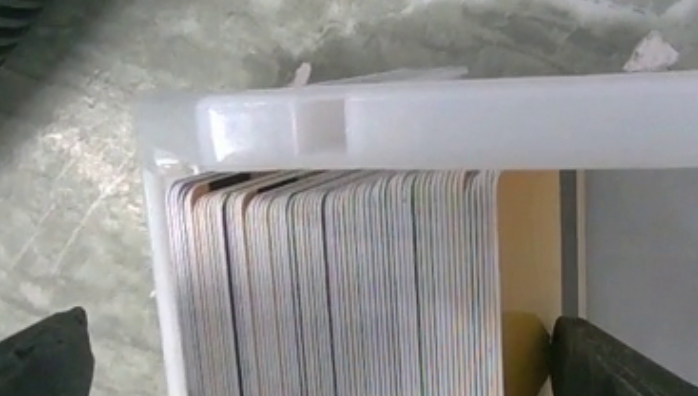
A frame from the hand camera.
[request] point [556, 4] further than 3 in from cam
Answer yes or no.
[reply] Yes
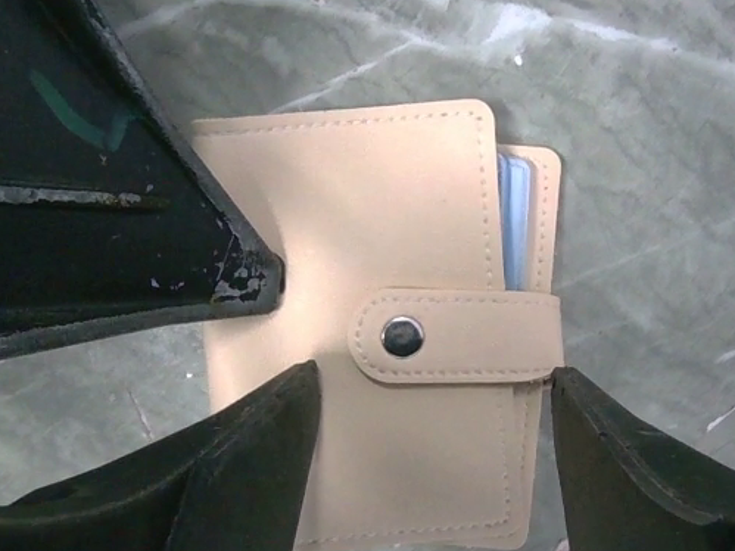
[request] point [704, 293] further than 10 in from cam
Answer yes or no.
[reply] No
